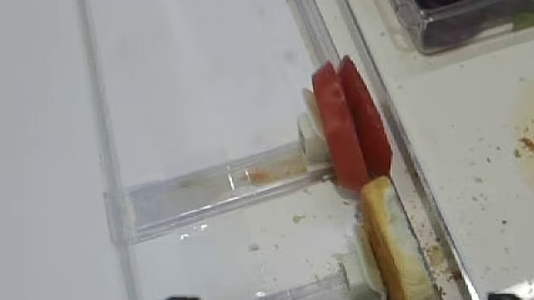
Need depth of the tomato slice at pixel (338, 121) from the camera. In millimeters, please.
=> Close to 356 mm.
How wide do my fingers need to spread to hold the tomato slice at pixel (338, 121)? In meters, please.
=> Something like 0.018 m.
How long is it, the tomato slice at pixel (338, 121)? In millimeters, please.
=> It's 77 mm long.
